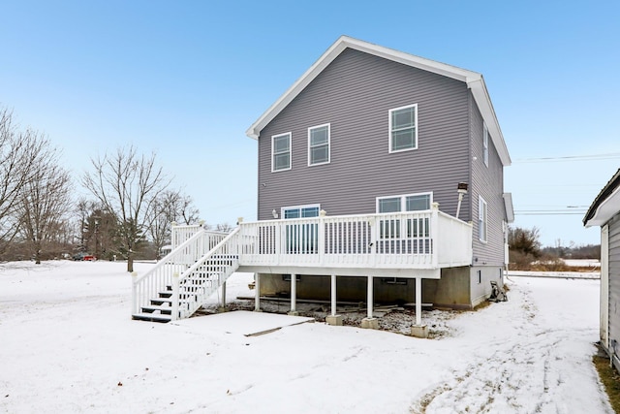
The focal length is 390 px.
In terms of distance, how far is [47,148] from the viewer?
15.1 metres

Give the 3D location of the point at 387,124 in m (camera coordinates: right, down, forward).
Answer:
(2.39, -2.55, 12.23)

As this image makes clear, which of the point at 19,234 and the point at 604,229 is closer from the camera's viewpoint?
the point at 604,229

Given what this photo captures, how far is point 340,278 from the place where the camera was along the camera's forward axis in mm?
12797

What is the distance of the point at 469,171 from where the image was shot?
10.8 metres

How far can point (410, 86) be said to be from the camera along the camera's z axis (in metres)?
11.9

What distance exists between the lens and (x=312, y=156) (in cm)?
1360

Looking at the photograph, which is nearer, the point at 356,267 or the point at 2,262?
the point at 356,267

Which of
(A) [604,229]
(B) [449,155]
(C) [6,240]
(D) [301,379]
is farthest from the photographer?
(C) [6,240]

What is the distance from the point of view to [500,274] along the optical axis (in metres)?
17.4

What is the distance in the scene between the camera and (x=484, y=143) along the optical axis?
12992 mm

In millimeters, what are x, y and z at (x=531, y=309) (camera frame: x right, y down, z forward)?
(6648, 3084, 11844)

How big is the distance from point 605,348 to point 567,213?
40.0m

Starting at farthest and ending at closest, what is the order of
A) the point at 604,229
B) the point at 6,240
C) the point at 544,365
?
the point at 6,240, the point at 604,229, the point at 544,365

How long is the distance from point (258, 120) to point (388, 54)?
205 inches

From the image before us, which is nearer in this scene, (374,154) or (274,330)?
(274,330)

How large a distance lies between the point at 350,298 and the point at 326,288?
0.84 meters

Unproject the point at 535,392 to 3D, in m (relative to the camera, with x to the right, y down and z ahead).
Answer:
(2.92, 2.40, 5.11)

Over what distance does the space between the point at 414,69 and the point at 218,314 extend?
8934 mm

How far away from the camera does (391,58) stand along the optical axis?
39.8 ft

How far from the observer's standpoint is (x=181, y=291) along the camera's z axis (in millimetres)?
9383

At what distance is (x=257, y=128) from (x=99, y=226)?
1542 inches

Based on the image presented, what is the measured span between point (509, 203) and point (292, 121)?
11038 millimetres
